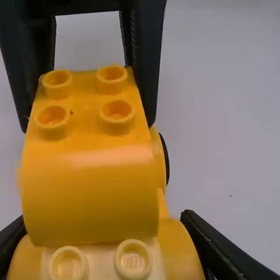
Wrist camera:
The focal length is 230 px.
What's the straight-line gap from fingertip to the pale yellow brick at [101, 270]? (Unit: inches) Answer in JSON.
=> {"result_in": 1.4}
